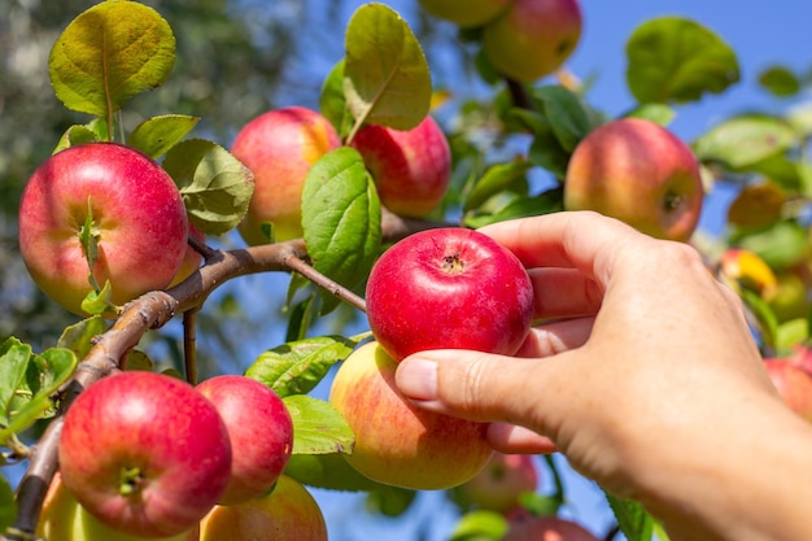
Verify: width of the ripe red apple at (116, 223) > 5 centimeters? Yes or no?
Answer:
Yes
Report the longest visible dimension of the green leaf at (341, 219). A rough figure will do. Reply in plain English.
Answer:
Roughly 7 centimeters.
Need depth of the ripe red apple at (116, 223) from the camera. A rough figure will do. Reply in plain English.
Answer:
Somewhere near 56 centimeters.
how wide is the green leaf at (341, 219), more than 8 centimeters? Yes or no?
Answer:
No
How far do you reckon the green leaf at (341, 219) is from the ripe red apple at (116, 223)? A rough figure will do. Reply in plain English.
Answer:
It comes to 12 centimeters.
